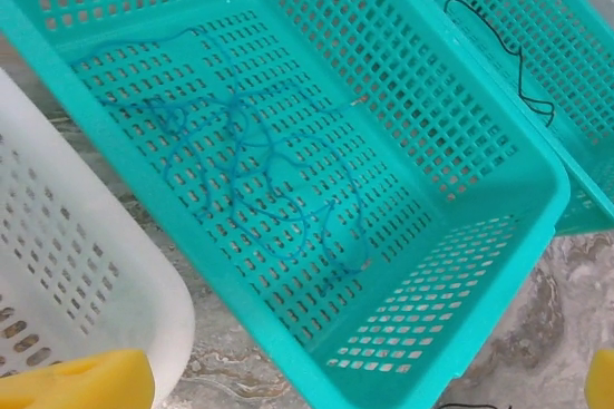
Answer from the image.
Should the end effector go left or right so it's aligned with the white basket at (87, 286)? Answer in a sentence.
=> Relative to the end effector, the white basket at (87, 286) falls on the left.
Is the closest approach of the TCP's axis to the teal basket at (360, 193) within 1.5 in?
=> No
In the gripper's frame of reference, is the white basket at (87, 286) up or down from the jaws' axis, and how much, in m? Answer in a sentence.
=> For the arm to point straight at the white basket at (87, 286), its up/down shift in the gripper's frame is 0.046 m down.
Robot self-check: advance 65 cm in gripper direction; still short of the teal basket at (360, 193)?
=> No
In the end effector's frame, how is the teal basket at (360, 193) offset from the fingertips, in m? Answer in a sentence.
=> Using the gripper's own axes, the move from the fingertips to the teal basket at (360, 193) is 0.006 m left, 0.072 m down and 0.265 m forward.
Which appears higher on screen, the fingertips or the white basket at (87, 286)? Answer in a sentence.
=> The white basket at (87, 286) is higher in the image.
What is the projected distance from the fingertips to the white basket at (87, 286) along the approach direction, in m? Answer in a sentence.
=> Counting only the direction the gripper points, the white basket at (87, 286) is ahead of the jaw tips by 0.094 m.
